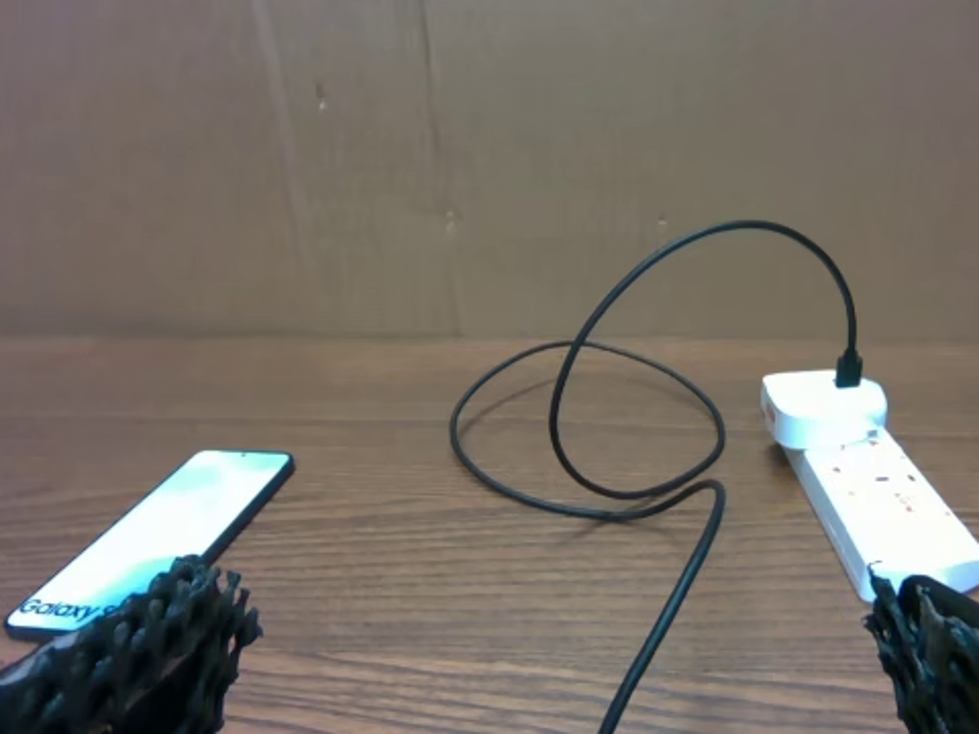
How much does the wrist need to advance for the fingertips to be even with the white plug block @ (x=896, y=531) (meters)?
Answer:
Approx. 0.200 meters.
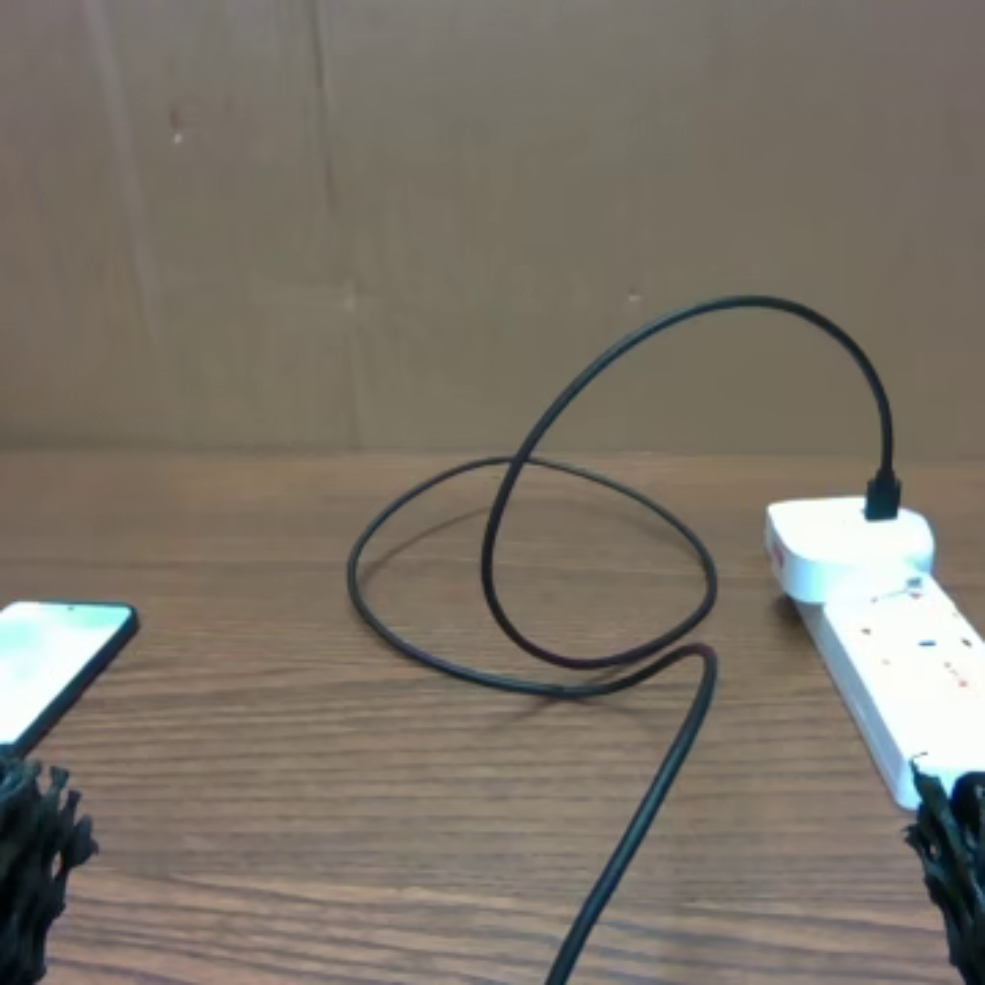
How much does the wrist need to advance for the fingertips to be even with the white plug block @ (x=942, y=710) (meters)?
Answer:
Approx. 0.202 meters.
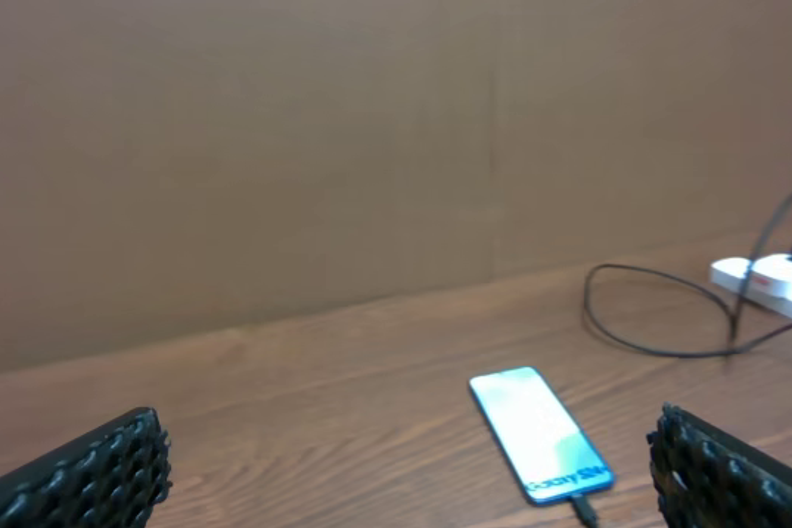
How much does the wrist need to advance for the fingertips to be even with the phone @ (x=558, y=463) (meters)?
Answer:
Approx. 0.219 meters.
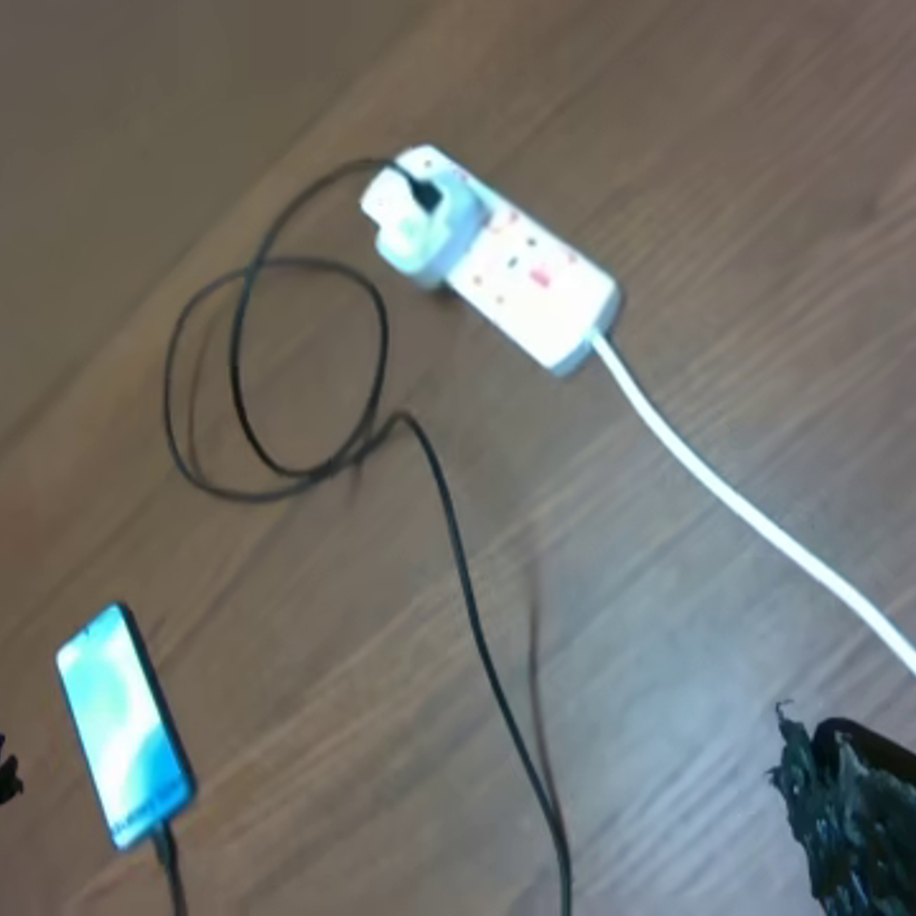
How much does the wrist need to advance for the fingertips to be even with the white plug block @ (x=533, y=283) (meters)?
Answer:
Approx. 0.432 meters.
